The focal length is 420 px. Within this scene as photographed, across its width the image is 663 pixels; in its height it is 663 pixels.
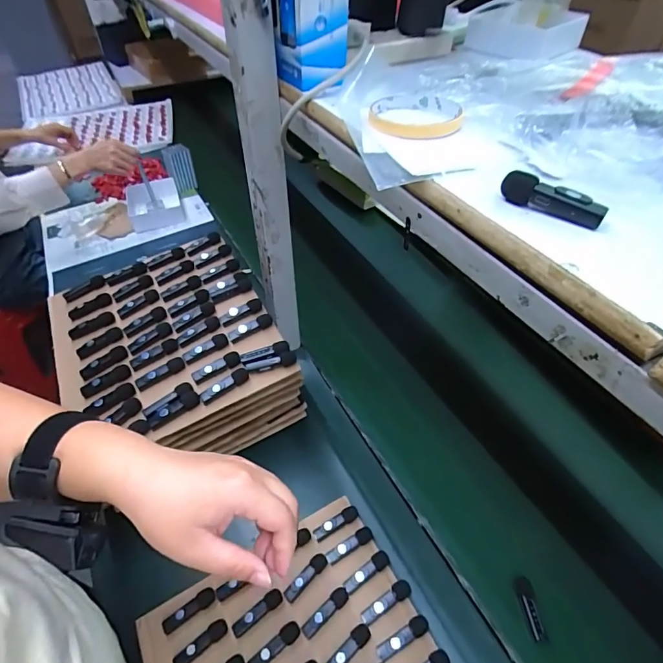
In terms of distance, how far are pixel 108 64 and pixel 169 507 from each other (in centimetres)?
217.4

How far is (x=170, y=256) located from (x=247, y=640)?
22.05 inches

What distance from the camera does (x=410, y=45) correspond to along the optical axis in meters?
0.497

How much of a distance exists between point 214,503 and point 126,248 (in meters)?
0.911

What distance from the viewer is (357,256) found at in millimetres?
1091

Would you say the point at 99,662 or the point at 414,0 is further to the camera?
the point at 414,0

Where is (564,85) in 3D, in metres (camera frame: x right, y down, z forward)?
(0.231, -0.243, 0.418)

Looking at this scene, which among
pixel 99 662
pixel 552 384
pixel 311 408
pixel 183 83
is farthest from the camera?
pixel 183 83

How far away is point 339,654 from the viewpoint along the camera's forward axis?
1.545 feet

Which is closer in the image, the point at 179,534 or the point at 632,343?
the point at 632,343

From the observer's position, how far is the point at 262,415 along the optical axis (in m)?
0.604

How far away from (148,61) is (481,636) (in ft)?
6.626

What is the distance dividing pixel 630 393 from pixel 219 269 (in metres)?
0.586

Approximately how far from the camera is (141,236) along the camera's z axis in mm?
1035

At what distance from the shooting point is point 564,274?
0.235 metres

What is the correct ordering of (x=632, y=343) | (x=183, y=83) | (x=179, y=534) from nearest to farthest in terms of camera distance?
(x=632, y=343), (x=179, y=534), (x=183, y=83)

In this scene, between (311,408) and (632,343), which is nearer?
(632,343)

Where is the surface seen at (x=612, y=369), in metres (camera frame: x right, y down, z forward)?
(0.154, 0.021, 0.231)

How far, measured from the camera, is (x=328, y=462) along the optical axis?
648 mm

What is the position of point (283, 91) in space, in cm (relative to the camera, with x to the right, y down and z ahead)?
(-5.3, -26.3, 46.3)

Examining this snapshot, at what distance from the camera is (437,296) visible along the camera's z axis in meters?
0.961

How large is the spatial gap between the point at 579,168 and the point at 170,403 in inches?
19.12

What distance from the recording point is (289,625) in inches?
19.36
